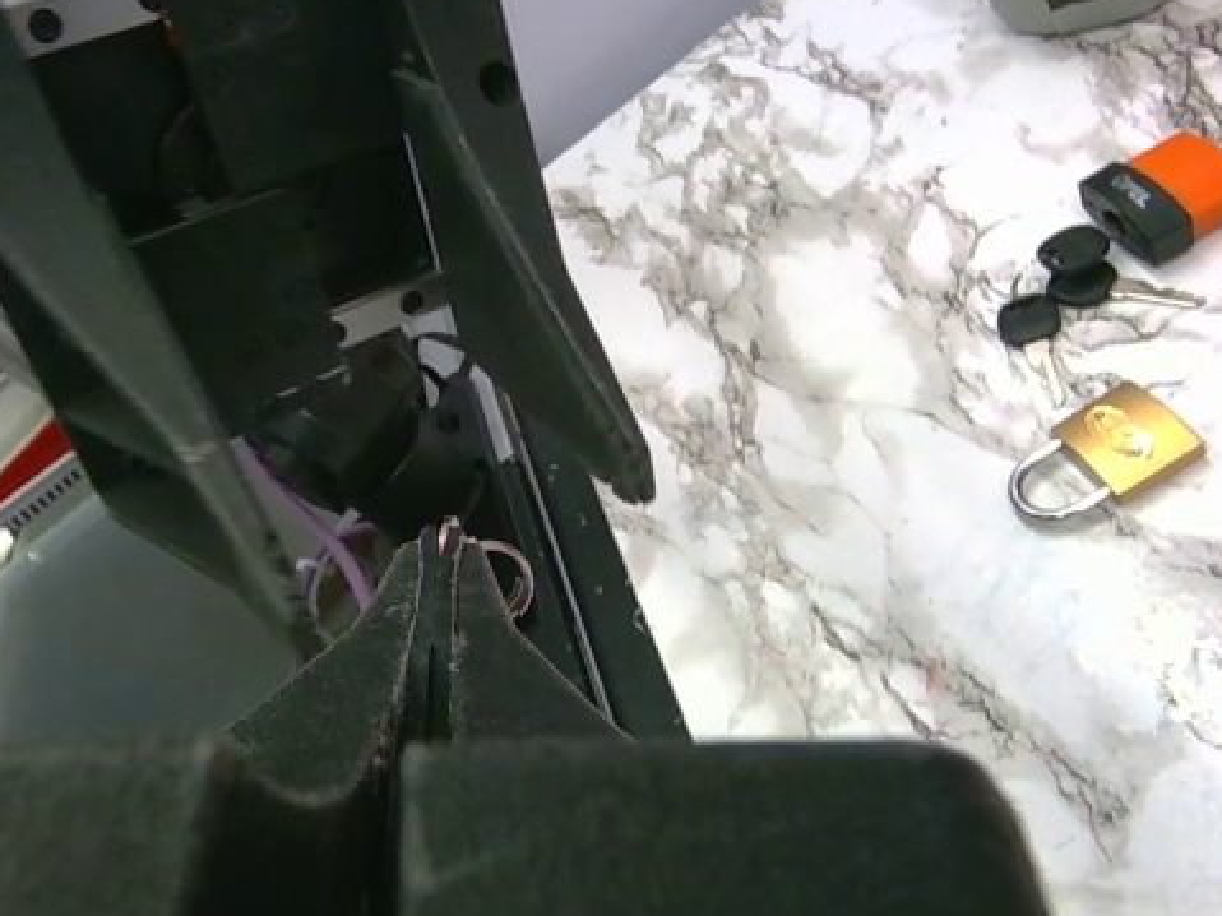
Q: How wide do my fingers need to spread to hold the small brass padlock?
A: 3.6 cm
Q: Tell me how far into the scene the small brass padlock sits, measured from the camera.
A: 34.0 cm
